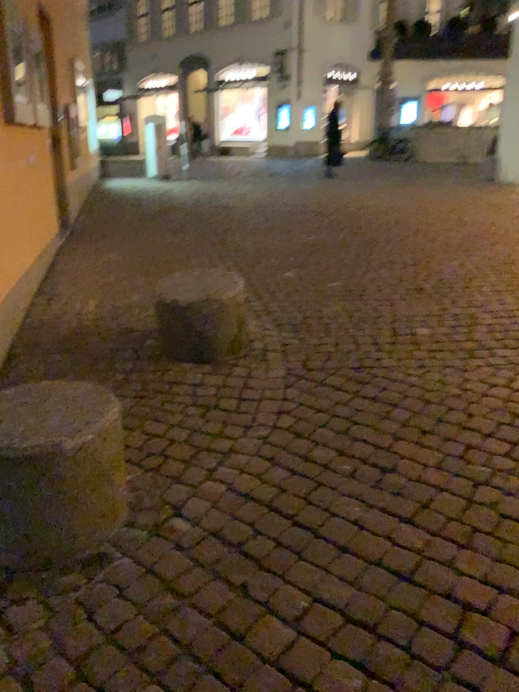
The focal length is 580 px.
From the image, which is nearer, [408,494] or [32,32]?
[408,494]

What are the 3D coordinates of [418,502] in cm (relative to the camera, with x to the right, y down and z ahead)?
(54, 55, 194)

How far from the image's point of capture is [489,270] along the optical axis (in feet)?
14.9

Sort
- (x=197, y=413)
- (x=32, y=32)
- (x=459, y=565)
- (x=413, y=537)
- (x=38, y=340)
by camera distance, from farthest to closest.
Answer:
(x=32, y=32) → (x=38, y=340) → (x=197, y=413) → (x=413, y=537) → (x=459, y=565)

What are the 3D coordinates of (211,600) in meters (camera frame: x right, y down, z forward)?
(-0.13, 0.73, 1.61)

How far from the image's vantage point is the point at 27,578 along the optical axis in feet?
5.61

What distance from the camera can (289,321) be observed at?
3.61 meters

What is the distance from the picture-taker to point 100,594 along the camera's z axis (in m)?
1.65

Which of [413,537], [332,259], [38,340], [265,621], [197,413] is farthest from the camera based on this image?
[332,259]

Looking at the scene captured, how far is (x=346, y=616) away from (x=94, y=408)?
37.7 inches

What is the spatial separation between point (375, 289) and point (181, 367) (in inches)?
71.6

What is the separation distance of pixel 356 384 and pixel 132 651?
64.7 inches

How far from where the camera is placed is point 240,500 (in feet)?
6.64

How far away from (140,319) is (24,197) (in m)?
1.07

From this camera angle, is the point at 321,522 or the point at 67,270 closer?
the point at 321,522

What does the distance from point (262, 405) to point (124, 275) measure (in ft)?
7.36

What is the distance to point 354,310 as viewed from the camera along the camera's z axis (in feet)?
12.4

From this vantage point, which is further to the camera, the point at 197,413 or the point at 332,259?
the point at 332,259

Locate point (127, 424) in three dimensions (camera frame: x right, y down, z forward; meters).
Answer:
(-0.57, 0.37, 2.48)

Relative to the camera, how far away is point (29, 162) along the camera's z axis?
3.80 m

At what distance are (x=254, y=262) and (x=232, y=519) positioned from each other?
3241mm

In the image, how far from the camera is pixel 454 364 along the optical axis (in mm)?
2941

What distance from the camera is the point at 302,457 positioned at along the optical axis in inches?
88.3
